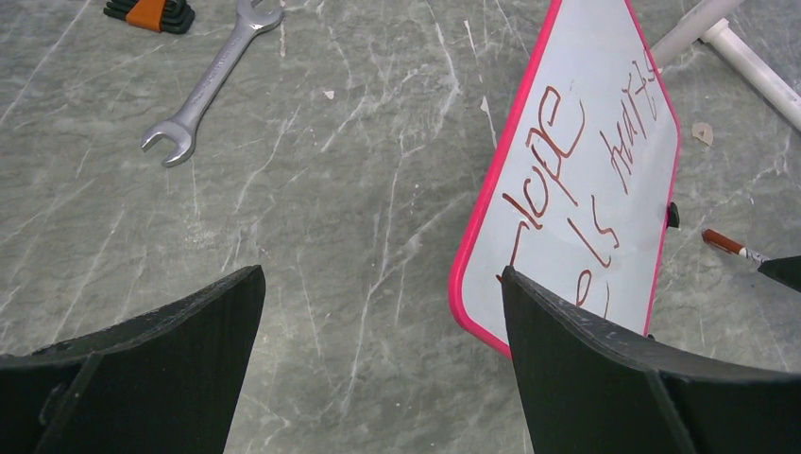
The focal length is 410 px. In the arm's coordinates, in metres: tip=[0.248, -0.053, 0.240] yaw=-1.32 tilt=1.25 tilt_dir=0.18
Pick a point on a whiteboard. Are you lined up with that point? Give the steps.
Whiteboard: at (569, 219)
Going straight down, the gripper lands at: (338, 338)
Gap right in the picture: about 0.153 m
Gap up in the picture: about 0.076 m
Picture right, in the arm's axes = (cos(yaw), sin(yaw)) = (cos(-1.32), sin(-1.32)) = (0.248, -0.969)
Picture up, in the arm's axes = (-sin(yaw), cos(yaw)) = (0.969, 0.248)
Move = gap right * picture right + gap up * picture up = 0.153 * (0.248, -0.969) + 0.076 * (0.969, 0.248) = (0.112, -0.129) m
Target = tip + move = (0.248, -0.053) + (0.112, -0.129) = (0.360, -0.182) m
Length of the move = sqrt(0.112^2 + (-0.129)^2) = 0.171 m
Lined up (within 0.02 m)? 0.171 >= 0.02, so no
